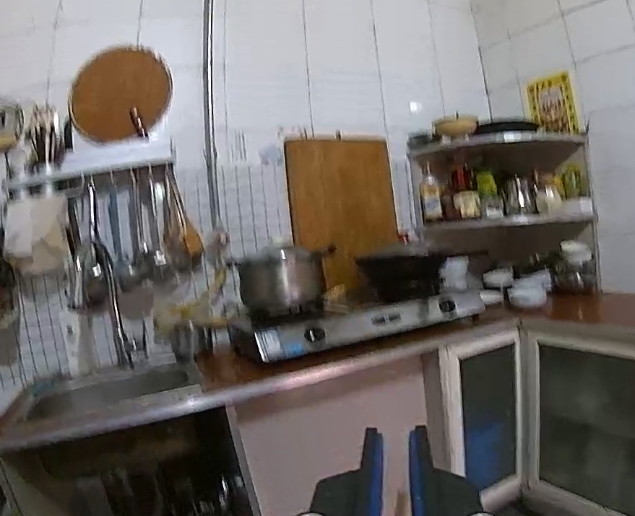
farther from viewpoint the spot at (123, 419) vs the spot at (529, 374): The spot at (529, 374)
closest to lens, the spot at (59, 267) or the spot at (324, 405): The spot at (324, 405)
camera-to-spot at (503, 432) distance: 1.26 m
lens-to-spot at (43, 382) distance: 1.19 m
